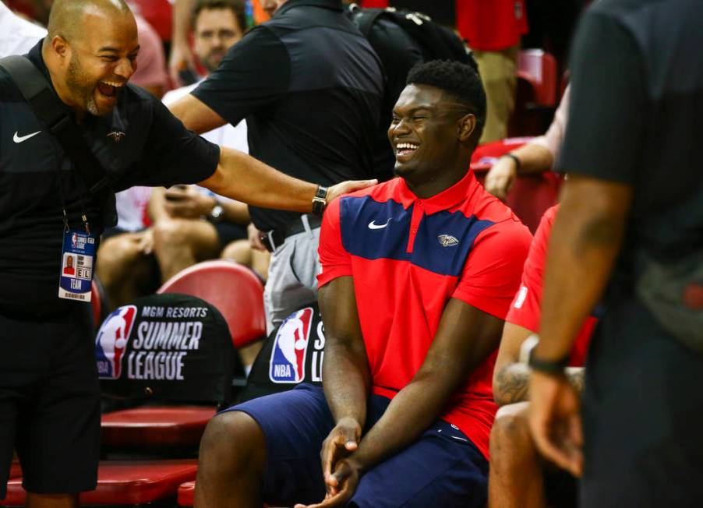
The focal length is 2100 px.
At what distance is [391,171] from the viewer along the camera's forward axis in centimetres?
866

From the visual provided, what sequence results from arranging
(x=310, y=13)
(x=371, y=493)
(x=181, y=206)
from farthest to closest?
(x=181, y=206) > (x=310, y=13) > (x=371, y=493)

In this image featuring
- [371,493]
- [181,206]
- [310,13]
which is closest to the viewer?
[371,493]

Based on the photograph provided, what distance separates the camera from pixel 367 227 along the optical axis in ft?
21.5

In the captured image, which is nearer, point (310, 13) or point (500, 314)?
point (500, 314)

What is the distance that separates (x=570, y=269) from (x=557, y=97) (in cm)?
991

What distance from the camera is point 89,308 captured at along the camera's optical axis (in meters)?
6.70

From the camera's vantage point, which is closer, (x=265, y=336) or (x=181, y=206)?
(x=265, y=336)

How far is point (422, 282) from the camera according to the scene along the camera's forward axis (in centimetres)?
632

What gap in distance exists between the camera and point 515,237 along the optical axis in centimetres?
630

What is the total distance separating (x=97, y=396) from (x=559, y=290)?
11.7ft

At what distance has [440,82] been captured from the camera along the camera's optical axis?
680cm

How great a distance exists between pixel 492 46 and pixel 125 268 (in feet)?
7.33

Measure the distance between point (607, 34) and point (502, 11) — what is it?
7818mm

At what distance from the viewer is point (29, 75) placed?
6.05 meters

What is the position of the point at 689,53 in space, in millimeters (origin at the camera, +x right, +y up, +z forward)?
(494, 293, 3072)

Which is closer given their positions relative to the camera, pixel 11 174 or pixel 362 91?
pixel 11 174

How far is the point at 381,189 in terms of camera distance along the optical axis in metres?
6.78

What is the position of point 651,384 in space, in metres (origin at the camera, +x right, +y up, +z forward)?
(0.44, -0.19, 3.08)

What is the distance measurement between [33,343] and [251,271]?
8.06 ft

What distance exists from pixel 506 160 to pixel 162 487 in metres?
2.16

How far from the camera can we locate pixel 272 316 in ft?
25.9

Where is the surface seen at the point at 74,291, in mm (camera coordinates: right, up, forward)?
(-823, -112, 6238)
